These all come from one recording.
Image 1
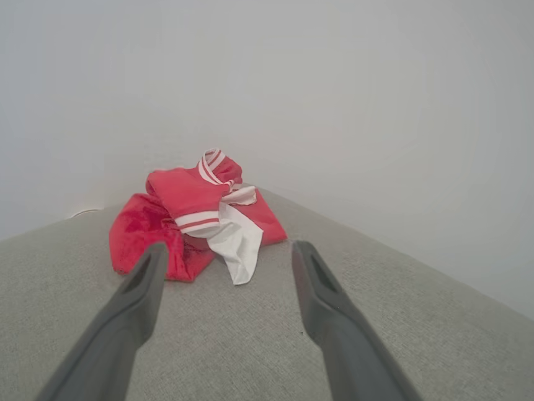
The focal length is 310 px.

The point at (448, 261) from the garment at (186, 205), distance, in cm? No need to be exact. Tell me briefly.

My estimate is 41 cm.

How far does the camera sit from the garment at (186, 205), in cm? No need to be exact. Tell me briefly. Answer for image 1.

32 cm or so.

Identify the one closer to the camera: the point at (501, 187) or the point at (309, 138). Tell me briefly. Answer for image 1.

The closer one is the point at (501, 187).

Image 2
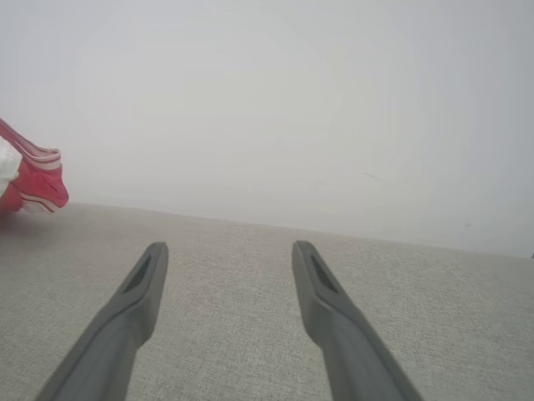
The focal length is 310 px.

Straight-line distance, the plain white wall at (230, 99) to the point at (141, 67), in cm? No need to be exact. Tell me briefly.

It's about 16 cm.

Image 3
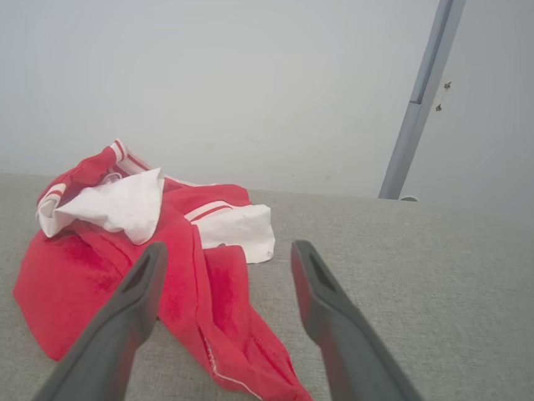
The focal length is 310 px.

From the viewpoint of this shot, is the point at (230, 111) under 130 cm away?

yep

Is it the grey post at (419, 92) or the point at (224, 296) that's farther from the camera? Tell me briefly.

That's the grey post at (419, 92).

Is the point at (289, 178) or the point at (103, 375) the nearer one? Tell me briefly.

the point at (103, 375)

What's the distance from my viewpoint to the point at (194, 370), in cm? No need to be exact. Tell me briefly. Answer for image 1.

Estimated at 23 cm.

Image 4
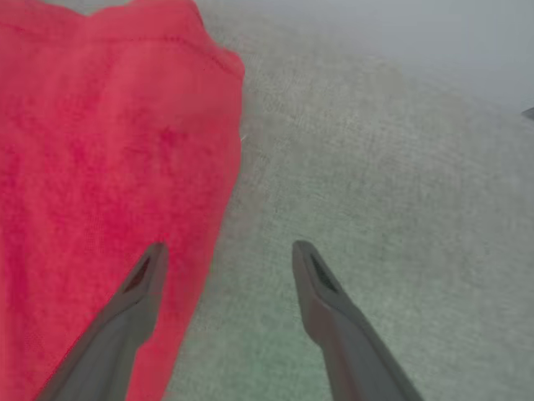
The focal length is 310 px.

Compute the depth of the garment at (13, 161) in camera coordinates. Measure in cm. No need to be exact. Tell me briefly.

Its depth is about 14 cm.

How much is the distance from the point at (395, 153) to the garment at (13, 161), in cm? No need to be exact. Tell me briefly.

Around 22 cm, point to point.

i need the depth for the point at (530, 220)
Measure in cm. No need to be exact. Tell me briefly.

About 22 cm.

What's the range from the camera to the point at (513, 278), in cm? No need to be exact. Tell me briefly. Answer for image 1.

Somewhere near 45 cm.

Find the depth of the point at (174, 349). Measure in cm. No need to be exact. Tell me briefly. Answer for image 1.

24 cm, roughly.

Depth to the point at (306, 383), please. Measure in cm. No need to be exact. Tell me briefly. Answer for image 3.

It's about 20 cm away.

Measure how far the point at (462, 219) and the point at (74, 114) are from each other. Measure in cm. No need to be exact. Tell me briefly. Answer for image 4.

I'd say 23 cm.

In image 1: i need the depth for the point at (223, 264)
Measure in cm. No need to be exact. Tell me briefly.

The depth is 35 cm.

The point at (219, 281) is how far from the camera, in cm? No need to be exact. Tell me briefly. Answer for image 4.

The camera is 17 cm from the point at (219, 281).

